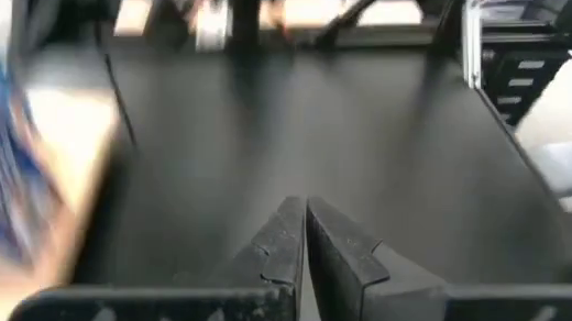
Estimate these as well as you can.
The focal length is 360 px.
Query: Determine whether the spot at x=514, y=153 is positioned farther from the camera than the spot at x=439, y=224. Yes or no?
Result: yes
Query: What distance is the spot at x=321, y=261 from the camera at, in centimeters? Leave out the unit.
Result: 8.3
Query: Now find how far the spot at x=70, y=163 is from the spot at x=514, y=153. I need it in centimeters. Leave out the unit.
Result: 54.4
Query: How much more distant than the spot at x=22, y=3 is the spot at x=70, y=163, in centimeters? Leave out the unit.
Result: 14.2
